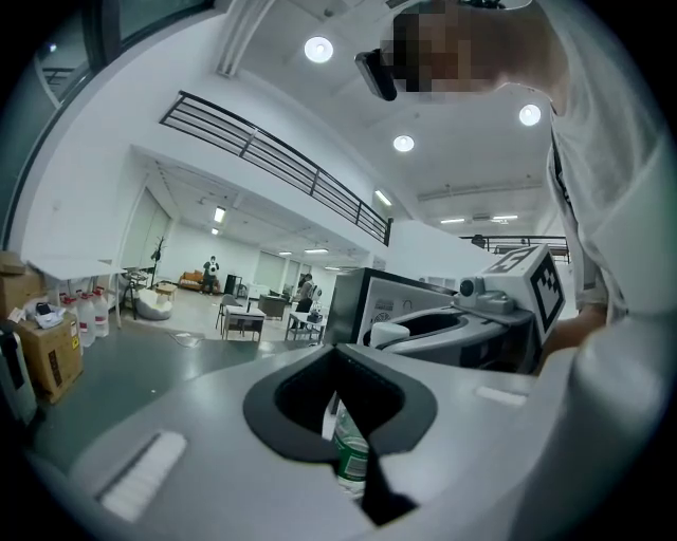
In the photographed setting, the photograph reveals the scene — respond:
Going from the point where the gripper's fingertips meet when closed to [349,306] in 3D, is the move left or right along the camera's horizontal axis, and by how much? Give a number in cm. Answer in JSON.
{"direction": "right", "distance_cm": 4.2}

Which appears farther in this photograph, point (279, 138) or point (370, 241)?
point (370, 241)

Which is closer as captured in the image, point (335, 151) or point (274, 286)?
point (335, 151)

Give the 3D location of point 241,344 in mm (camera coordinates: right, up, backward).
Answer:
(-1450, -1275, -2152)

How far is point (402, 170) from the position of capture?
17.137 feet

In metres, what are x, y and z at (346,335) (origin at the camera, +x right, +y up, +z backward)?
(0.038, -0.209, -0.442)

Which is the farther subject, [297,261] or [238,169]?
[297,261]

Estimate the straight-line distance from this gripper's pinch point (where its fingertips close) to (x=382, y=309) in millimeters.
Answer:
609

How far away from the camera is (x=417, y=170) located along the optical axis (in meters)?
4.986

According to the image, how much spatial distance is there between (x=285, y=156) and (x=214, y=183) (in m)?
1.503

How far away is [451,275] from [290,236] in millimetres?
4656

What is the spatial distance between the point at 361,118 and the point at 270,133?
299.9 cm

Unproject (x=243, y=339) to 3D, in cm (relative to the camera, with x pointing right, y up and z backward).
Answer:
(-164.5, -138.4, -253.5)

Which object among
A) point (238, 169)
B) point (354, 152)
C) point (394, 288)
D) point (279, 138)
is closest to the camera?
point (394, 288)

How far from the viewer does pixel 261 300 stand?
492.0 cm

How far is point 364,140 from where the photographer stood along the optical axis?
418.9 centimetres

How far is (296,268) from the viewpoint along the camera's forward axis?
7.001 metres

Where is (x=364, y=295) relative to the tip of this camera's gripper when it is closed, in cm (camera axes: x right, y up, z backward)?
(7.8, -3.2, -32.4)

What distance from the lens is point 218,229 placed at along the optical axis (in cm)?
521.9

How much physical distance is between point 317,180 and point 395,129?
10.215 feet

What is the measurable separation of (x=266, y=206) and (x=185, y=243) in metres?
4.830

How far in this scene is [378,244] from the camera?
15.744ft

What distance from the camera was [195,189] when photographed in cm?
270.5

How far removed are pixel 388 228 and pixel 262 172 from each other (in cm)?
430.2

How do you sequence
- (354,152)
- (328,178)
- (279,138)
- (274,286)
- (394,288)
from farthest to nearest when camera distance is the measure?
(274,286) → (354,152) → (328,178) → (279,138) → (394,288)

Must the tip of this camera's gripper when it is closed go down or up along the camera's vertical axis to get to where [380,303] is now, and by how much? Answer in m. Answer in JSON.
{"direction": "down", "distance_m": 0.117}

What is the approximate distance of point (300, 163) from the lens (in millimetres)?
3029
